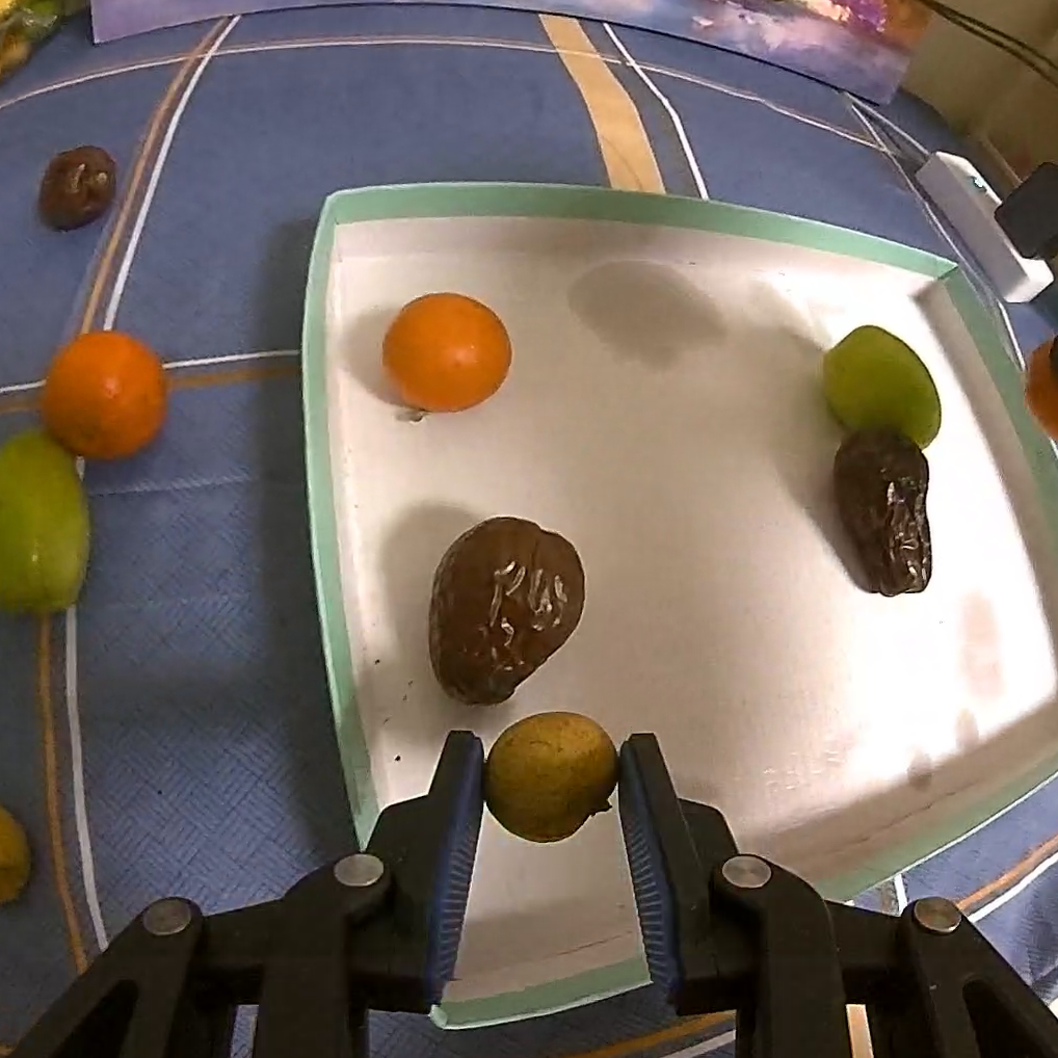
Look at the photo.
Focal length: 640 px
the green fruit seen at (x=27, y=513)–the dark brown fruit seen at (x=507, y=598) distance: 5 inches
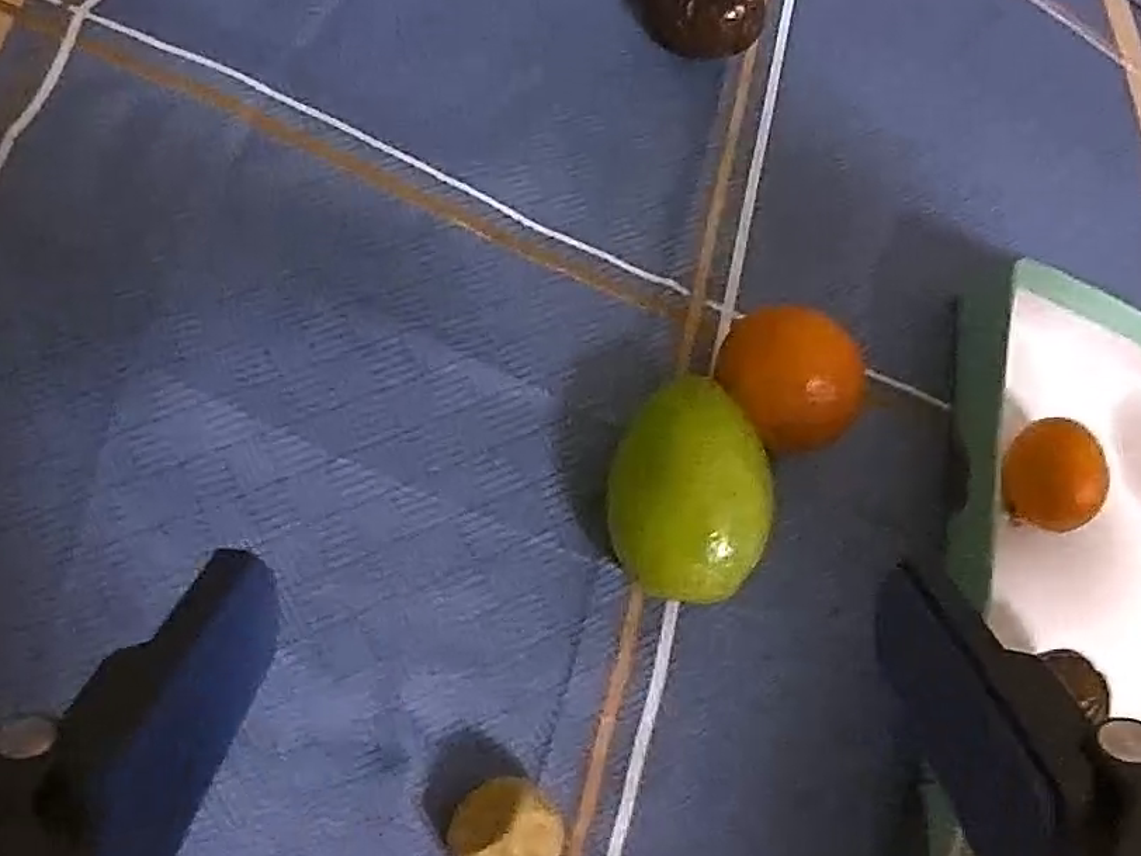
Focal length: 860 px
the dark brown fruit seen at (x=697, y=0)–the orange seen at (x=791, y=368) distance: 5 inches
